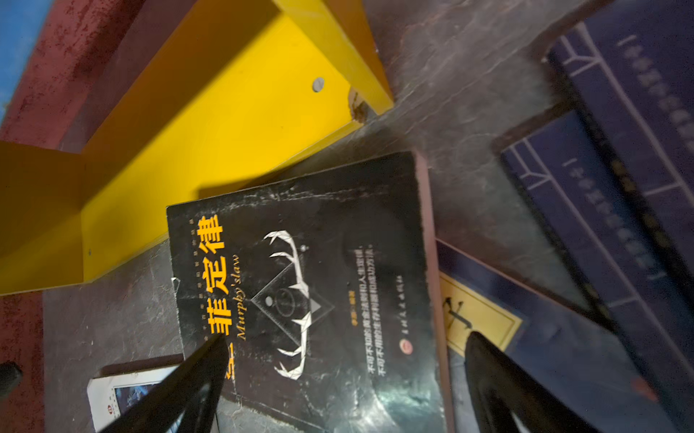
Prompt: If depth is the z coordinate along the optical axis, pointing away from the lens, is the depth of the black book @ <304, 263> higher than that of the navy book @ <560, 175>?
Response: yes

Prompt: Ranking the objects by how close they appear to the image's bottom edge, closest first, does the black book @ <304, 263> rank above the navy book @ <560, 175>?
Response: yes

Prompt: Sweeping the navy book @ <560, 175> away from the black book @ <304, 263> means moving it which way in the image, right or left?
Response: right

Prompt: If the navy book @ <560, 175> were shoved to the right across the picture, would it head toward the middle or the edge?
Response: the edge

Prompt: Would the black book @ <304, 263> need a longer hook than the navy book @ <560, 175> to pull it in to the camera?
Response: yes

